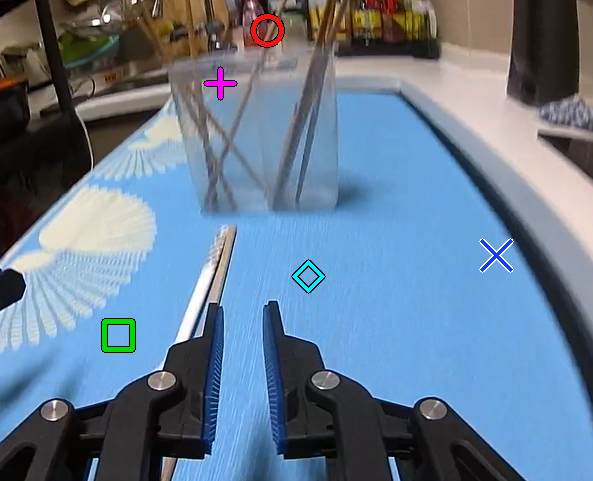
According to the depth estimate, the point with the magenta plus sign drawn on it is 27 centimetres from the camera.
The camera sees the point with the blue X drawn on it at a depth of 27 centimetres.
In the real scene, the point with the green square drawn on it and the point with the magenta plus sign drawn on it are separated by 22 centimetres, point to point.
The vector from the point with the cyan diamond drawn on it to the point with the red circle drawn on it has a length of 110 centimetres.
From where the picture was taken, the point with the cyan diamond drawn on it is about 26 centimetres away.
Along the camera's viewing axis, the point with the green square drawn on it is 22 centimetres out.
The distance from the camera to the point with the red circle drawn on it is 106 centimetres.
